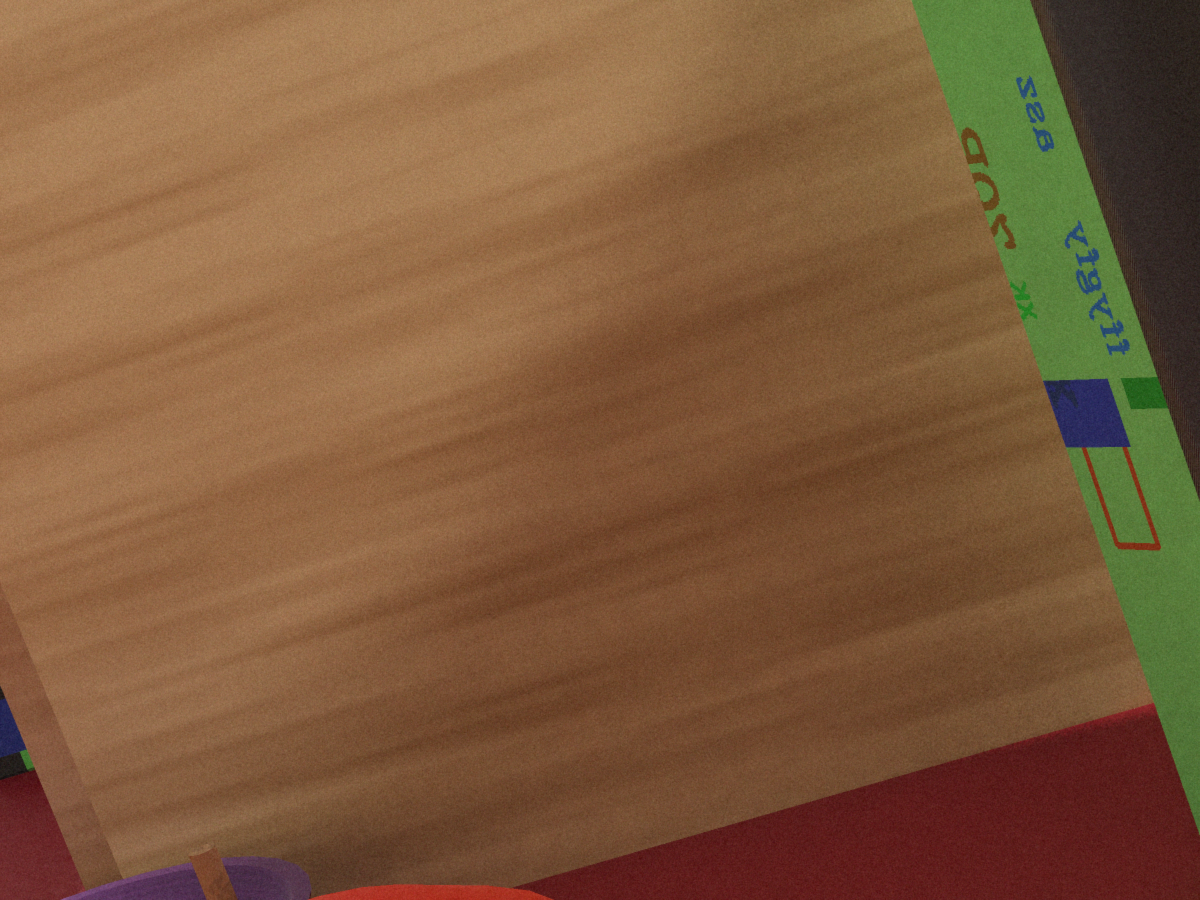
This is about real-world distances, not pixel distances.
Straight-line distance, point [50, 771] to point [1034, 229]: 20.8 cm.
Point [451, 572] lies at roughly 54.2 cm from the camera.
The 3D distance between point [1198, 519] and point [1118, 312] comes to 2.8 cm.
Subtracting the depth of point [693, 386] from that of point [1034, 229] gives -8.8 cm.
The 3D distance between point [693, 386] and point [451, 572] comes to 4.9 cm.
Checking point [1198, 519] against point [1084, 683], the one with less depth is point [1198, 519].
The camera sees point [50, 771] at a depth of 56.7 cm.
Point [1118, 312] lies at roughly 43.3 cm from the camera.
